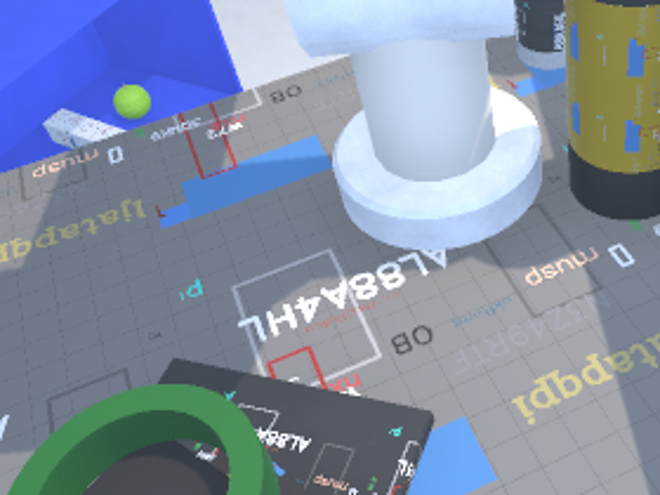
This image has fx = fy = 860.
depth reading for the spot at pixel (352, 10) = 42.6 cm
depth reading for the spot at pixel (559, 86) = 61.2 cm
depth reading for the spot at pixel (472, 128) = 50.0 cm
